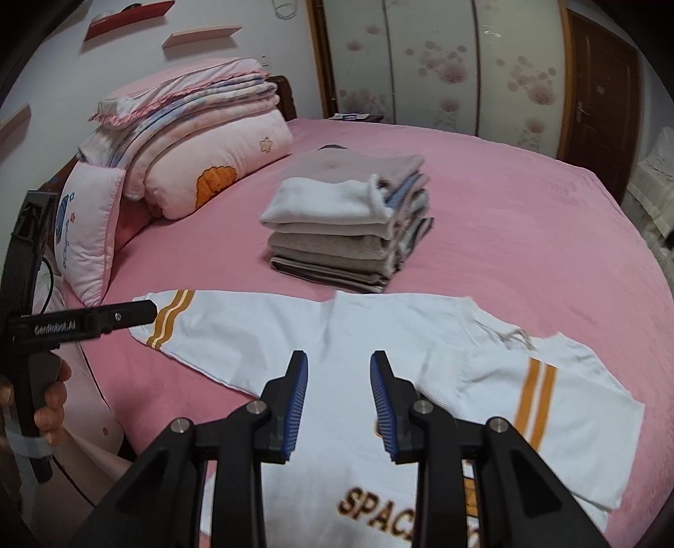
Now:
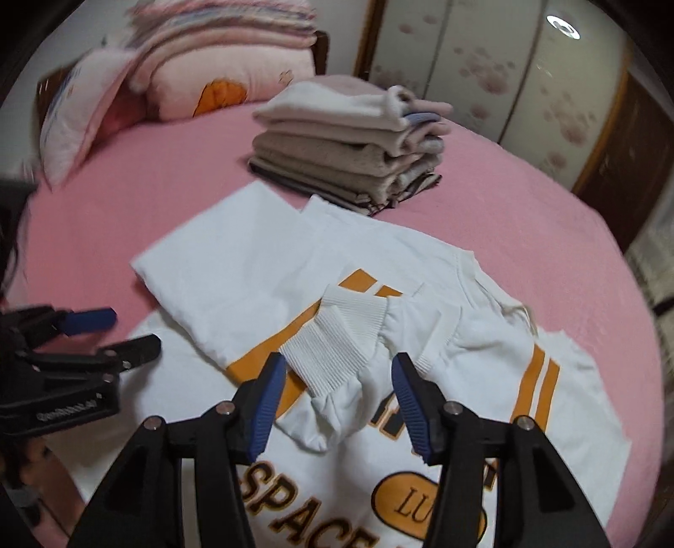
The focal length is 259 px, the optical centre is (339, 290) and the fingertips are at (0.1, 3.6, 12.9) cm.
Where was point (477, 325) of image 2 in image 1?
[479, 361]
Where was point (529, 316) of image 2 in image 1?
[524, 335]
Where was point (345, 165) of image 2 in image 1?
[353, 255]
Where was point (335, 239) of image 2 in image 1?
[364, 325]
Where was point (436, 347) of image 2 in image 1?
[450, 387]
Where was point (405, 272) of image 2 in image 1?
[419, 334]
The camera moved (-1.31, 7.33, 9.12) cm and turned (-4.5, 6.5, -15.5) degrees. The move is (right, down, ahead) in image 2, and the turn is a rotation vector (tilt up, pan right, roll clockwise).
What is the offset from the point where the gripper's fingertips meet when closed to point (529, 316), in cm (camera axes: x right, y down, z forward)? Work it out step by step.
Same point in image 1: (524, 335)
Lens distortion: large, but it has little effect on this depth
Corrected for the turn = (524, 335) rotated by (4.5, -6.5, 15.5) degrees = (466, 352)
Shift in x = 466 - 529 = -63 px
Pixels from centre = 466 - 339 = 127 px
Depth = (focal length * move right - pixels from centre * move ahead) / shift = (259 * (-1.31) - 127 * 9.12) / (-63) = (-339.29 - 1158.24) / (-63) = -1497.53 / (-63) = 23.8 cm
Right of the camera ~ 22.0 cm
Down from the camera ~ 3.1 cm
Offset = (right, down, depth) - fingertips = (22.0, 3.1, 23.8) - (0.1, 3.6, 12.9) = (21.9, -0.5, 10.9) cm
If I closed now, would that point be between the fingertips? no
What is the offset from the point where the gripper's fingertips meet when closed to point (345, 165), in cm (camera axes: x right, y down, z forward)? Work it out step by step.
Same point in image 1: (353, 255)
Lens distortion: too large to triangulate
Estimated depth ~ 29.5 cm
Right of the camera ~ 0.8 cm
Down from the camera ~ -15.6 cm
Offset = (right, down, depth) - fingertips = (0.8, -15.6, 29.5) - (0.1, 3.6, 12.9) = (0.7, -19.2, 16.6) cm
If I closed now, would that point be between the fingertips? no
